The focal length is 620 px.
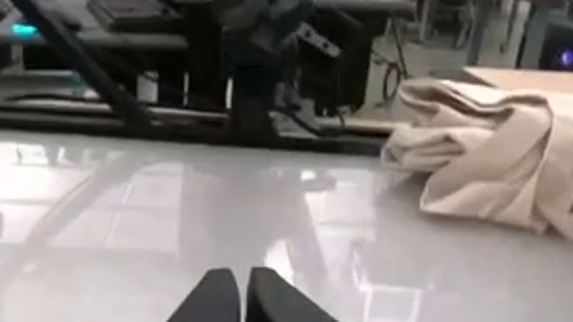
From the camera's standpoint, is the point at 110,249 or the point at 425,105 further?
the point at 425,105

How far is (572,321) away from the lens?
49.5 cm

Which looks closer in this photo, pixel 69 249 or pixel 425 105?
pixel 69 249

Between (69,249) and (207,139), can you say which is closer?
(69,249)

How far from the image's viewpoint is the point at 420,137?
0.68 m

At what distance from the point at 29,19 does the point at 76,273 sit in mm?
409

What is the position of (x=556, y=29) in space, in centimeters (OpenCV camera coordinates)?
(189.6, -93.7, 484.2)

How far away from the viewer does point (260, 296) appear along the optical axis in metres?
0.09

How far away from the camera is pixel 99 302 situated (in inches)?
17.14

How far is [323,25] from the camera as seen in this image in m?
0.66

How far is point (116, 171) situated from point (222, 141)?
15.8 cm

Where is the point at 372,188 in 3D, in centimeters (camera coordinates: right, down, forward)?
(9.0, 3.1, 69.6)

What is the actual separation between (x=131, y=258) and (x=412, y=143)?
0.33 m

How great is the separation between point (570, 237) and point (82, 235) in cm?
46.0

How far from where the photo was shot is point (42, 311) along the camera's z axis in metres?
0.41

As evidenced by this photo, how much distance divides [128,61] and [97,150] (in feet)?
1.48

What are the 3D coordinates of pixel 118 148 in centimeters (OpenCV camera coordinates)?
(-20.5, -1.5, 72.9)

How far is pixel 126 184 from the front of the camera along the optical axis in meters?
0.64

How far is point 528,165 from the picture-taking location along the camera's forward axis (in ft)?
2.13

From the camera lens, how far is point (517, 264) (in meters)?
0.57

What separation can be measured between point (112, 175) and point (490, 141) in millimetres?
386
